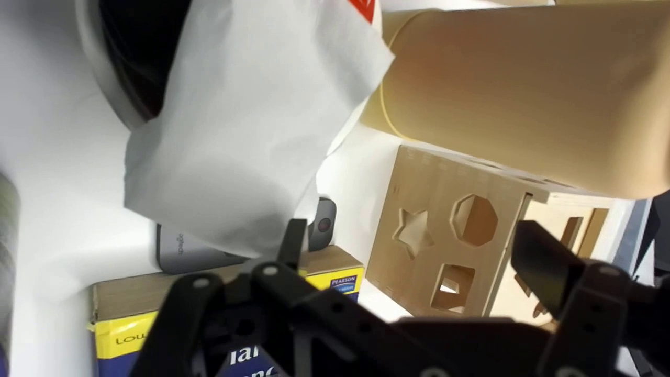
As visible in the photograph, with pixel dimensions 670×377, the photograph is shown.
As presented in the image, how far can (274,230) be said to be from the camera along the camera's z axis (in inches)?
5.97

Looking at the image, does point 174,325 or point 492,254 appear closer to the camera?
point 174,325

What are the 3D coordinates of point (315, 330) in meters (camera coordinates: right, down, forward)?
(-0.005, 0.032, 0.089)

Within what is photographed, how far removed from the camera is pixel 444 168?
1.042 ft

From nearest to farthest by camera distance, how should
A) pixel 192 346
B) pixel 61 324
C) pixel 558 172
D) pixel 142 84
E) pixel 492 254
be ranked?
1. pixel 192 346
2. pixel 142 84
3. pixel 558 172
4. pixel 61 324
5. pixel 492 254

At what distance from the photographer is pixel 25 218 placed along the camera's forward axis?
204 millimetres

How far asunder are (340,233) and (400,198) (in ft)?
0.210

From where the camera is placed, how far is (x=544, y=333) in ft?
0.303

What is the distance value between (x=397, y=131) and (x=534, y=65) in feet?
0.357

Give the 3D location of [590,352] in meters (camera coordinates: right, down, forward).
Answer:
(0.049, 0.032, 0.075)

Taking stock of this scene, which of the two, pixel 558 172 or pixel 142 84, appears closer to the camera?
pixel 142 84

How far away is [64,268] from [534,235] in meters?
0.247

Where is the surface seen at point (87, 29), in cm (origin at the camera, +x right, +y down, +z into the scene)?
(-9.5, -6.1, 14.6)

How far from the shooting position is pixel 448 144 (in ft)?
0.821

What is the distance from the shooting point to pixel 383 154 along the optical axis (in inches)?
13.71

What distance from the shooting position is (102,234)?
9.04 inches

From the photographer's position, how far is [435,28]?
23.8 centimetres

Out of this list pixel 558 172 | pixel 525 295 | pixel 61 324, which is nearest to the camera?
pixel 558 172

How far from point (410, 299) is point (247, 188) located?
24.5 centimetres

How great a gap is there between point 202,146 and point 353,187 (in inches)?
8.56

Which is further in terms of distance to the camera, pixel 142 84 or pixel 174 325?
pixel 142 84

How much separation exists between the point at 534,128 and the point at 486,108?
0.028 metres

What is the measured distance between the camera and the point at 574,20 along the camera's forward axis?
0.580ft
